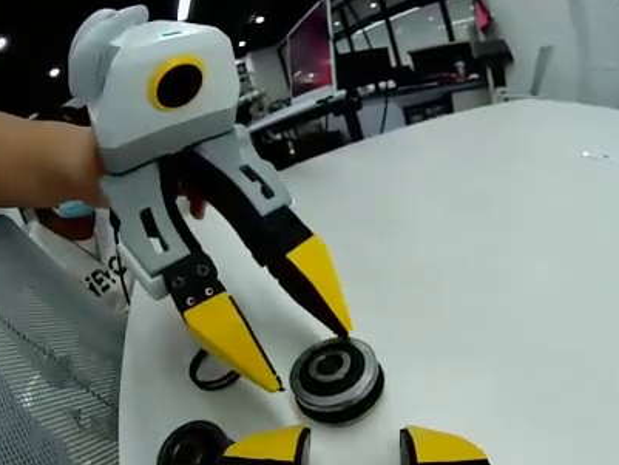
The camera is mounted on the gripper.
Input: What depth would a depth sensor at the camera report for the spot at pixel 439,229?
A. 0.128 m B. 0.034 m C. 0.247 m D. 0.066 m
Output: C.
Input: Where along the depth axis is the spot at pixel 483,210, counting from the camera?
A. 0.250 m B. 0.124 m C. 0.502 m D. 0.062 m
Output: A.
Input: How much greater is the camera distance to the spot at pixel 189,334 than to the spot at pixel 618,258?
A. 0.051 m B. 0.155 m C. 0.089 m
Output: C.
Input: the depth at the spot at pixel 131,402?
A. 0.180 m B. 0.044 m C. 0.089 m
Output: A.
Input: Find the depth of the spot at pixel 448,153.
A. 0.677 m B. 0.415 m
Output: B.
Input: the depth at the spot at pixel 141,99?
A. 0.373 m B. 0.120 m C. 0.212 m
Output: B.
